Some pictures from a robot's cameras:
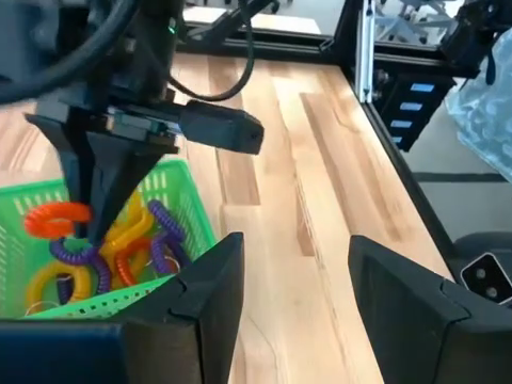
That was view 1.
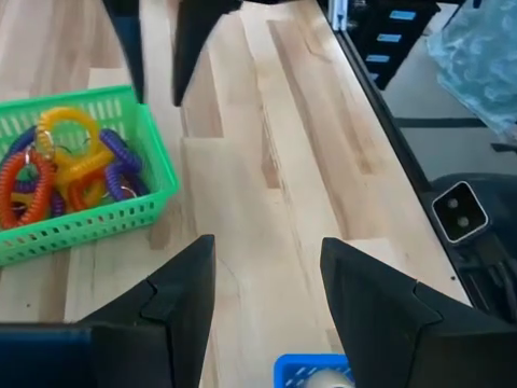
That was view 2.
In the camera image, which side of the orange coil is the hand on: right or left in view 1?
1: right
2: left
1
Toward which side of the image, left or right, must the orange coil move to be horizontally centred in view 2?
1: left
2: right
2
